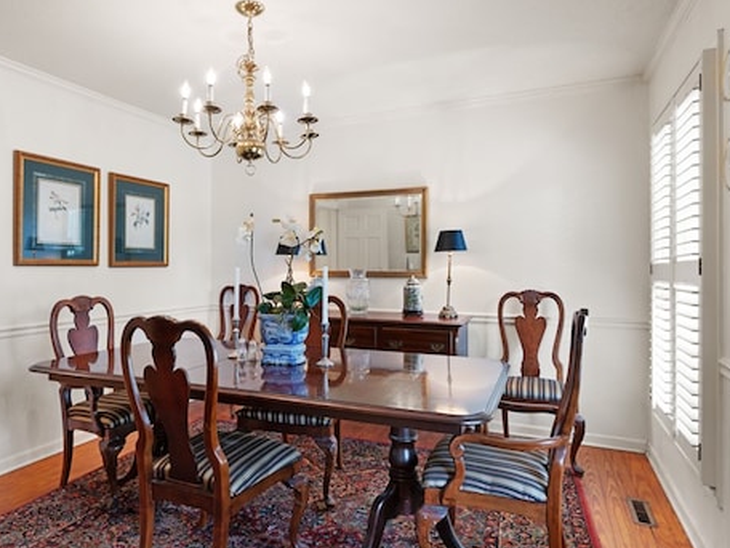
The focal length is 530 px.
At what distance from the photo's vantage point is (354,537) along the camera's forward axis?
92.5 inches

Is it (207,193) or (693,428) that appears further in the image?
(207,193)

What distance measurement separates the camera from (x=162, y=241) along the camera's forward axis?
4291 mm

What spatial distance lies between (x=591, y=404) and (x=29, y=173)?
3998 millimetres

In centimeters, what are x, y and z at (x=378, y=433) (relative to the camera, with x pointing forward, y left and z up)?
(388, -9, -116)

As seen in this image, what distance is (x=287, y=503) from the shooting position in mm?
2645

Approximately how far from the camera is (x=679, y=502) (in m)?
2.71

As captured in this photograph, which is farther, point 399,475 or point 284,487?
point 284,487

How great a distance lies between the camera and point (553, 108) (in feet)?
12.6

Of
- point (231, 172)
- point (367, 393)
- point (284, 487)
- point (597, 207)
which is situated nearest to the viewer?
point (367, 393)

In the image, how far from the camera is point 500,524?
2532mm

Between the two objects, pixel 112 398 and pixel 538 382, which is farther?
pixel 538 382

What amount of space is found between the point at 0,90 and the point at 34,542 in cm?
251

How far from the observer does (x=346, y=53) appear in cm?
303

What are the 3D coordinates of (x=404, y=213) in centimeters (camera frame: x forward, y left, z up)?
(422, -30, 47)

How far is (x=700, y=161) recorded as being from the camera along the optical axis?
2.27 metres

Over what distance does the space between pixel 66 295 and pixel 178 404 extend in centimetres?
217

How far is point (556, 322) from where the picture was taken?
3.82 m

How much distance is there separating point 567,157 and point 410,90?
1.19 metres

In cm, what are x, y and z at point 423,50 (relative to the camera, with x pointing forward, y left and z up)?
(305, -32, 127)

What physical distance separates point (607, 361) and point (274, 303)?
2.55m

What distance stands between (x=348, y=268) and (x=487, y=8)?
230cm

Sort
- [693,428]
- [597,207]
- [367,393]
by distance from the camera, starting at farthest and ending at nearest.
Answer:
[597,207] → [693,428] → [367,393]
